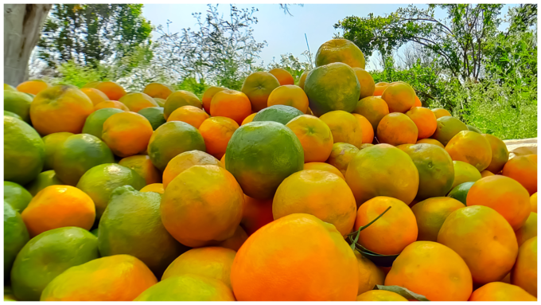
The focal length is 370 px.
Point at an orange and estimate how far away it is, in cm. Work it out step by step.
Pixel: (317, 198)
Edges: (278, 189), (356, 209)
Apparent size = sqrt((356 - 278)^2 + (209 - 189)^2) = 81 px
Physical size ≈ 6.6 cm
Distance from the camera = focal length * physical size / apparent size = 370 * 6.6 / 81 = 30.1 cm
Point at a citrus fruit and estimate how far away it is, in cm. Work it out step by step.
Pixel: (137, 229)
Edges: (109, 197), (169, 264)
Apparent size = sqrt((169 - 109)^2 + (264 - 197)^2) = 90 px
Physical size ≈ 7.7 cm
Distance from the camera = focal length * physical size / apparent size = 370 * 7.7 / 90 = 31.7 cm
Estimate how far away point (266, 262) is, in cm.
23.9
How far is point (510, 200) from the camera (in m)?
0.327
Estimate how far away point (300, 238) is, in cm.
24.2
